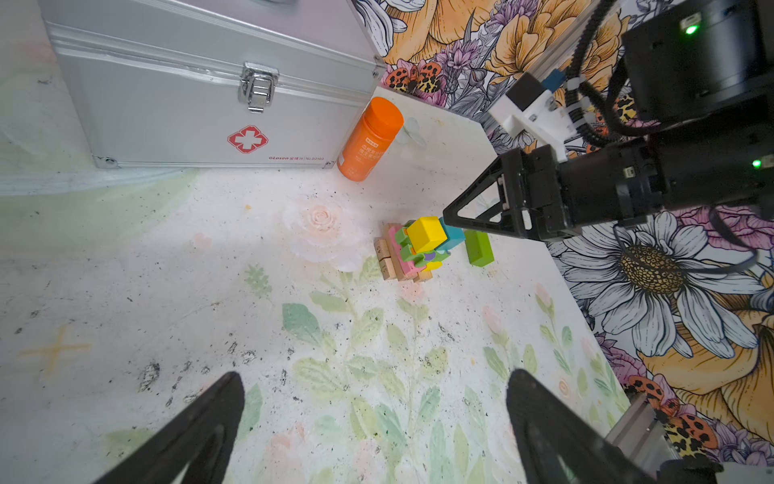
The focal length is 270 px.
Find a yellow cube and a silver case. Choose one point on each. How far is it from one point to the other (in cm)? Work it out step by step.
Yellow cube: pixel (425, 232), depth ≈ 31.1 cm
Silver case: pixel (154, 59), depth ≈ 19.9 cm
Difference in the image plane ≈ 24.8 cm
Depth difference = 31.1 − 19.9 = 11.2 cm
Total distance = √(difference in the image plane² + depth difference²) = √(24.8² + 11.2²) = 27.2 cm
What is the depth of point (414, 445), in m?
0.286
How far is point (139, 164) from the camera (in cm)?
26.9
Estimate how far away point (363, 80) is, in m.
0.295
